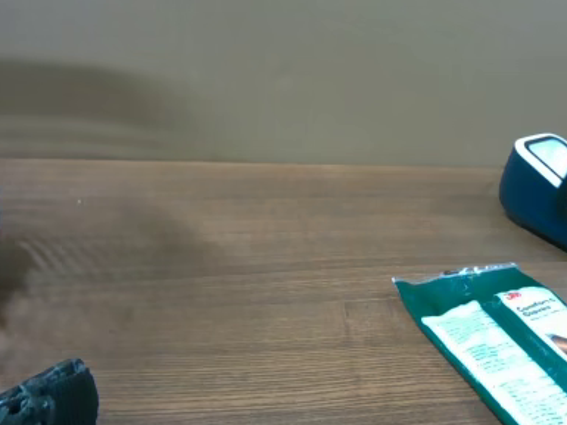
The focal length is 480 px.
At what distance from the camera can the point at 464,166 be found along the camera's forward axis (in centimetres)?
64.5

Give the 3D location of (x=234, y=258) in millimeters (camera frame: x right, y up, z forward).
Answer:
(-42, -42, 444)

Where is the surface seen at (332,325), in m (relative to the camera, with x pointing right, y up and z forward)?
(0.038, -0.087, 0.365)

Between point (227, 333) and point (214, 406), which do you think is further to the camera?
point (227, 333)

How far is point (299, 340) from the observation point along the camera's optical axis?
0.353 metres

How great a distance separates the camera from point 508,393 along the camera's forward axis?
28.8 centimetres

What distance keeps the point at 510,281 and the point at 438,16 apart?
33.2 centimetres

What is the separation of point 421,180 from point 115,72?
392mm

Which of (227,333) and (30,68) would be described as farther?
(30,68)

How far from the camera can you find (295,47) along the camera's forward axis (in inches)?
22.44

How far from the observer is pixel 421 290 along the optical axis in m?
0.391

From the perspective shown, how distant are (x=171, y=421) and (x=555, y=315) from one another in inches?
11.30

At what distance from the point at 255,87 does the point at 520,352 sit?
0.424m

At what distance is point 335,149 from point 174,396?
0.407 meters

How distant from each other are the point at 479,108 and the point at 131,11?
1.433 ft

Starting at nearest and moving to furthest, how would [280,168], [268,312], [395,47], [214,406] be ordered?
1. [214,406]
2. [268,312]
3. [395,47]
4. [280,168]

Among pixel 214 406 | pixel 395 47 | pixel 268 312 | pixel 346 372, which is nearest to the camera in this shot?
pixel 214 406

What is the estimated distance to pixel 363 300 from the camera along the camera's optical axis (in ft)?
1.286

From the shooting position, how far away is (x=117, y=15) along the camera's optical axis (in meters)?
0.551

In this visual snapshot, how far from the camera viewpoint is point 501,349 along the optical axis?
0.323 meters

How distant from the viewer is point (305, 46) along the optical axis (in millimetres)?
569

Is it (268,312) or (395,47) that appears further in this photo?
(395,47)

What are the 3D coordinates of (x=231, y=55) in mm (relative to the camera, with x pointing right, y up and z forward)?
(-58, 185, 574)
